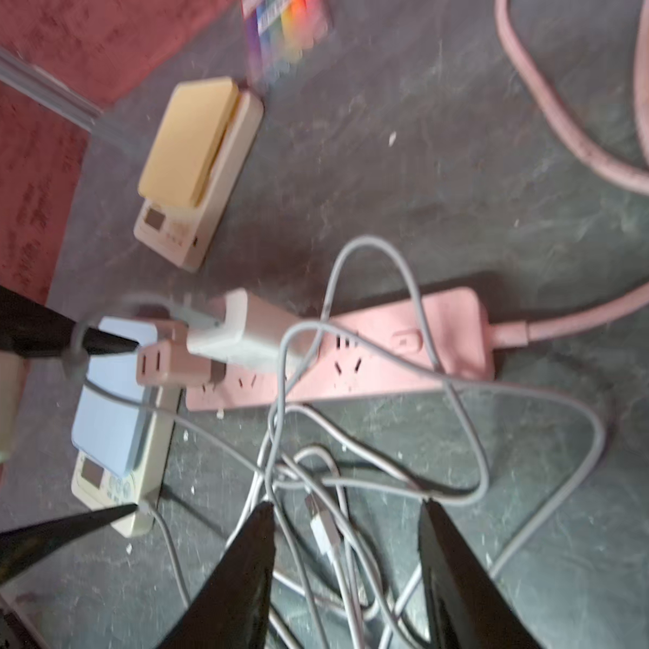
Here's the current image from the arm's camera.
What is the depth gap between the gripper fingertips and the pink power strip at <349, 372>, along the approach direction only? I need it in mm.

approximately 111 mm

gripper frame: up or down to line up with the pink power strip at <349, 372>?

down

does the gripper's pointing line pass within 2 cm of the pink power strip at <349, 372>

no

